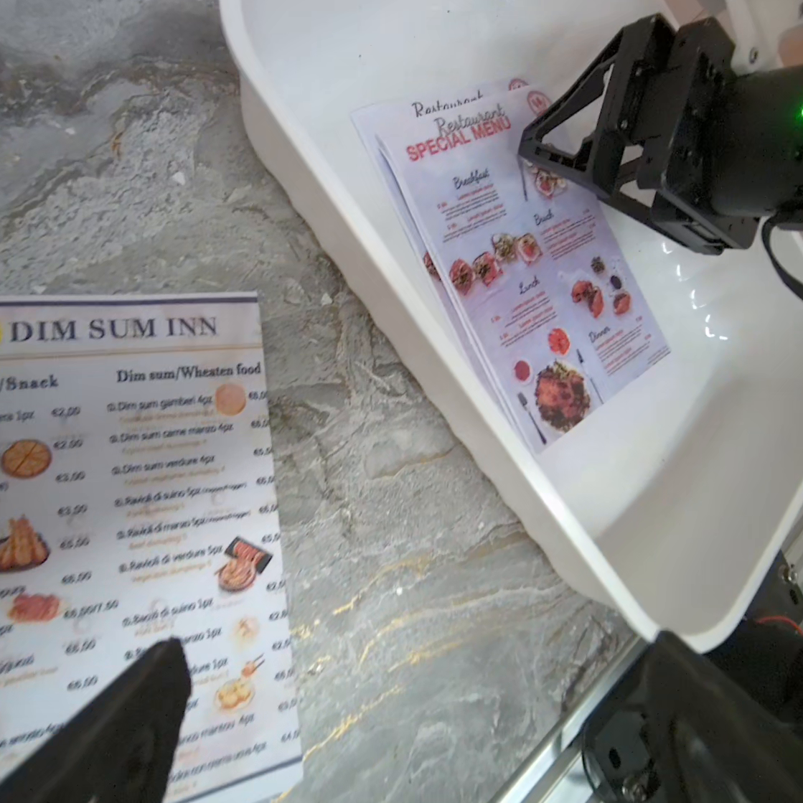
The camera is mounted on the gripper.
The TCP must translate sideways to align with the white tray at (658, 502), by 0.150 m right.
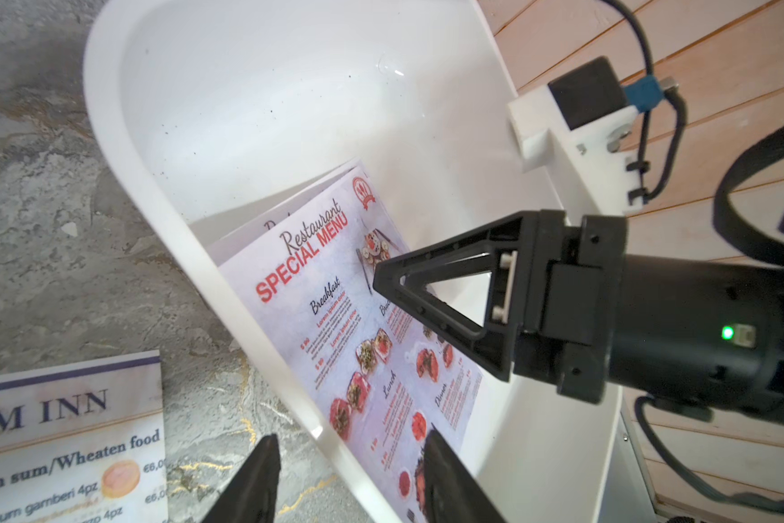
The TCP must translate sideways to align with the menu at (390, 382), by 0.026 m right.
